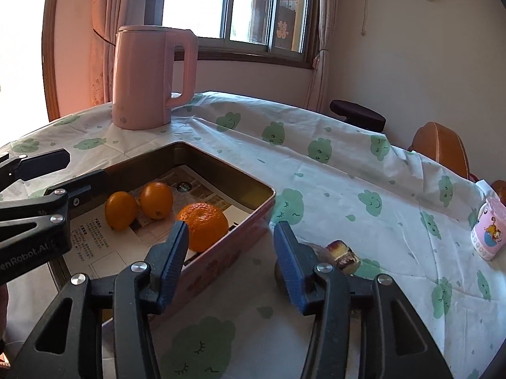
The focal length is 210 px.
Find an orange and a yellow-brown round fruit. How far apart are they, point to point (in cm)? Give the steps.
Orange: pixel (156, 197), depth: about 20.2 cm
Yellow-brown round fruit: pixel (122, 207), depth: about 18.4 cm
Difference in the image plane: about 3.2 cm
Depth difference = 20.2 - 18.4 = 1.8 cm
Total distance = sqrt(difference in the image plane^2 + depth difference^2) = sqrt(3.2^2 + 1.8^2) = 3.7 cm
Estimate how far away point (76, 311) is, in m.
0.045
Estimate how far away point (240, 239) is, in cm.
16.6
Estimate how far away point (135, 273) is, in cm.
6.9
